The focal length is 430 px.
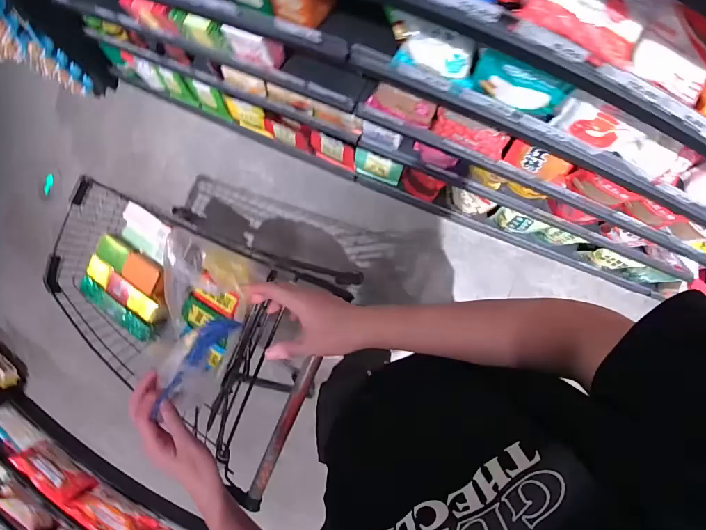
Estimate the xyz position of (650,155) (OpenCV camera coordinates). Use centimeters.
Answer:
(50.8, -17.3, 58.6)

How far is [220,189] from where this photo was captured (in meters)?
1.573

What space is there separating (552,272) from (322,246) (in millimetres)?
848

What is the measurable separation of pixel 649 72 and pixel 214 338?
1.984ft

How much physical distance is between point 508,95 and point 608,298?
1334mm

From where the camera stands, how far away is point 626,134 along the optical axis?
594 millimetres

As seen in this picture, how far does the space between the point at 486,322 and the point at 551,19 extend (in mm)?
343

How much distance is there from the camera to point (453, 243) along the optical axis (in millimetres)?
1524

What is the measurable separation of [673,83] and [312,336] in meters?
0.547

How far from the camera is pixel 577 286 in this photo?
1493mm

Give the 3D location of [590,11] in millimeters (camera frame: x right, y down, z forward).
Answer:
(250, -269, 347)

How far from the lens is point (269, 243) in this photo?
1.543m

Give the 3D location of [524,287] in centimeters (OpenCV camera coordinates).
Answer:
(61.4, 9.5, 146.8)

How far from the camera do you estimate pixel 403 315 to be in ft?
1.555

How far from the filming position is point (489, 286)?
1.486m

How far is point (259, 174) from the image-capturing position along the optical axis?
151.1 centimetres

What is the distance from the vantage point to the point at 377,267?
1.479 m

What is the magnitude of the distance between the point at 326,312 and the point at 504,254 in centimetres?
111.8
